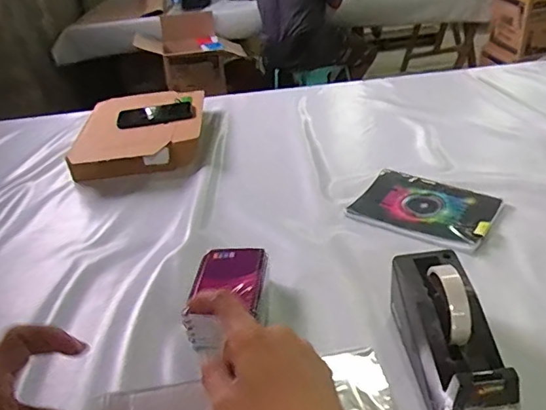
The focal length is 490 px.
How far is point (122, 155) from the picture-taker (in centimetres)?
95.4

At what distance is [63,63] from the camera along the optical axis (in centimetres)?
213.7

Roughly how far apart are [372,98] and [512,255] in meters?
0.635

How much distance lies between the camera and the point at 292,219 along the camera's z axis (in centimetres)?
81.8

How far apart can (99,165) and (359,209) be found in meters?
0.512

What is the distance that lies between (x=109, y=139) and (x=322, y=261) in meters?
0.553

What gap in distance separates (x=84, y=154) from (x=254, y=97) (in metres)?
0.483

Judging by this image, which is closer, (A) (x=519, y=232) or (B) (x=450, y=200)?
(A) (x=519, y=232)

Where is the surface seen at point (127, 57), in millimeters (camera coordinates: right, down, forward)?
(-663, -675, 2232)

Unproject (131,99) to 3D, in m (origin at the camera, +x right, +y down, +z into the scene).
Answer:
(-0.337, -0.250, 1.161)

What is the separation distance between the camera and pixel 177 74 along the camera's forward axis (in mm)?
2160

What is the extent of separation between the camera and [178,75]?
216.2 centimetres

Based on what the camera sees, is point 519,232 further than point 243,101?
No

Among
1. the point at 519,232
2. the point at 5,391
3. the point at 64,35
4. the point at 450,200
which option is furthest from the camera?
the point at 64,35

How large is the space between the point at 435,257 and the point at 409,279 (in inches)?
1.85

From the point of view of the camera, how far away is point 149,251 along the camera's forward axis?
2.582 feet

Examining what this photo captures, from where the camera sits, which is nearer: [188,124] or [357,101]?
[188,124]

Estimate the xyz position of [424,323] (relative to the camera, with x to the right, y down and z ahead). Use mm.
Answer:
(160, 126, 517)

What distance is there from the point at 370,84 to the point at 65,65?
1.486m

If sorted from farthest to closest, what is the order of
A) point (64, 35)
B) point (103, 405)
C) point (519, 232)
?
point (64, 35), point (519, 232), point (103, 405)

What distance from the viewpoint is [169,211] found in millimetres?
880

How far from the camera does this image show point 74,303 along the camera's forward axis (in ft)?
2.298

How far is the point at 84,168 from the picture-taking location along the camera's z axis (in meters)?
0.963
